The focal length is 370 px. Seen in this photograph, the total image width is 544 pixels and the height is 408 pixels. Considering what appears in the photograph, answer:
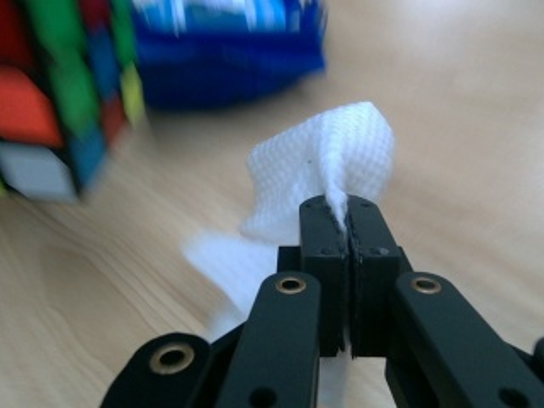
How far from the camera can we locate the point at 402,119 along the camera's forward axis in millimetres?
201

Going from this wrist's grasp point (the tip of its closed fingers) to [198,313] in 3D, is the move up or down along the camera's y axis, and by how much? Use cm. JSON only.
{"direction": "down", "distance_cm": 3.7}

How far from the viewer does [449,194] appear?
16.5cm

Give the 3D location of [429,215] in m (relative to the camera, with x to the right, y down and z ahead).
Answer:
(0.071, 0.005, 0.161)

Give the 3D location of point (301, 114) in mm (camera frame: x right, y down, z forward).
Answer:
(18, -52, 216)

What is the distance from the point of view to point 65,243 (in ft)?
0.605

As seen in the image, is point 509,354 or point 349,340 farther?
point 349,340

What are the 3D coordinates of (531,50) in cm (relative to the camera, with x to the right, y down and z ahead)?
(16.7, -9.9, 22.2)

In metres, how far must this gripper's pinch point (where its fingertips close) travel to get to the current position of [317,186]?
0.014

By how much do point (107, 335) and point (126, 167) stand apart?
3.75 inches

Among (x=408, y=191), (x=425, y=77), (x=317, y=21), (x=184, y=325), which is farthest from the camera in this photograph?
(x=425, y=77)

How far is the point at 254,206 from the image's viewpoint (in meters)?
0.177

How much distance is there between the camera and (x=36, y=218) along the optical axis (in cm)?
19.8

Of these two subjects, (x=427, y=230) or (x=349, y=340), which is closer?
(x=349, y=340)

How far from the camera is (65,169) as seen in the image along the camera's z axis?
121mm

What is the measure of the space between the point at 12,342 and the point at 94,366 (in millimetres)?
39

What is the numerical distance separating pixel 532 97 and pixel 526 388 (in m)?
0.209

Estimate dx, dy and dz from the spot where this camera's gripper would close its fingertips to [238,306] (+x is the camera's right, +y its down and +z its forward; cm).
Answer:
(-3.2, 3.4, 3.7)

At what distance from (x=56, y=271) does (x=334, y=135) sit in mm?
141

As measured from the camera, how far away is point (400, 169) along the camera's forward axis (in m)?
0.179

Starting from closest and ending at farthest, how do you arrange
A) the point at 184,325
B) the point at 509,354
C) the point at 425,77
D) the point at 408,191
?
1. the point at 509,354
2. the point at 184,325
3. the point at 408,191
4. the point at 425,77

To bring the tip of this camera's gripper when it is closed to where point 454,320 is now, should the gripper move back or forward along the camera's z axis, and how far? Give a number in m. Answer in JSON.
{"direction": "back", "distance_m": 0.054}

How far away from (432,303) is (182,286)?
0.390 feet

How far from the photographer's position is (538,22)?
9.48 inches

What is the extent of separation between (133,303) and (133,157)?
9.1cm

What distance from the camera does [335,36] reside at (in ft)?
0.869

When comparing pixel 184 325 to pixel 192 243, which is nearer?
pixel 184 325
